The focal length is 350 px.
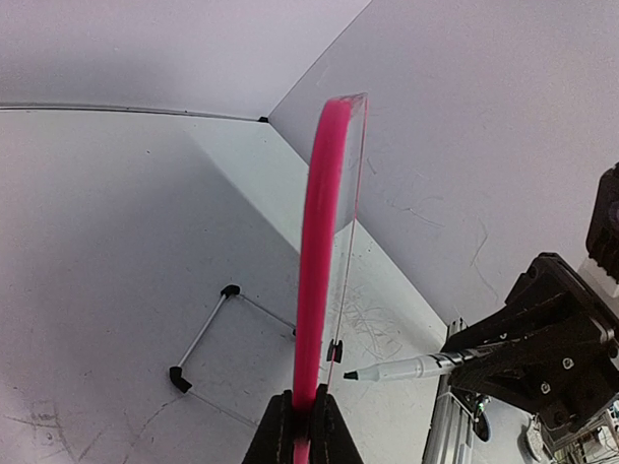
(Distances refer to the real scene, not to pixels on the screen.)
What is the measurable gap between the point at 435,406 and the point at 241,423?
393 mm

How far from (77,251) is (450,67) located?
816 millimetres

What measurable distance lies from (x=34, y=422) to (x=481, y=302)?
34.41 inches

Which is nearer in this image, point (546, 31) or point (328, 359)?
point (328, 359)

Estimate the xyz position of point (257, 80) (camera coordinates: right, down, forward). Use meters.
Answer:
(-0.121, -0.356, 0.755)

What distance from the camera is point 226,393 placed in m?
0.30

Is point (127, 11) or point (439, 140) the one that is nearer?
point (127, 11)

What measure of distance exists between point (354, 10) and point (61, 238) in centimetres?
81.5

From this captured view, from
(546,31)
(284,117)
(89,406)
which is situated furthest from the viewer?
(284,117)

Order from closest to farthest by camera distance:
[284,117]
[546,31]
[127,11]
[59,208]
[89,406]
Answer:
[89,406] → [59,208] → [127,11] → [546,31] → [284,117]

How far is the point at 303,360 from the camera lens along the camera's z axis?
7.6 cm

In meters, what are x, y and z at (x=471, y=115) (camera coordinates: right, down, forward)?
(0.377, -0.272, 0.717)

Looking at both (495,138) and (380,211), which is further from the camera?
(380,211)

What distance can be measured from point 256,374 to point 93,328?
0.575 ft

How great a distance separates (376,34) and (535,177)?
1.710 ft

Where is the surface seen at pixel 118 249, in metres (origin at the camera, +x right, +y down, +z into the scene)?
(-0.203, 0.019, 0.329)

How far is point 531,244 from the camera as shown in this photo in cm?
70.4

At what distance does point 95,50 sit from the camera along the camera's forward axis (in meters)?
0.39

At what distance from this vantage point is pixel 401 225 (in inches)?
32.69

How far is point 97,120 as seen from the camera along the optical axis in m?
0.43

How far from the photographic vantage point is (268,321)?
41.5 cm

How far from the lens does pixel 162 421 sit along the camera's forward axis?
242mm

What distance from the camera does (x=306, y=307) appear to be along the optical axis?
0.231 feet
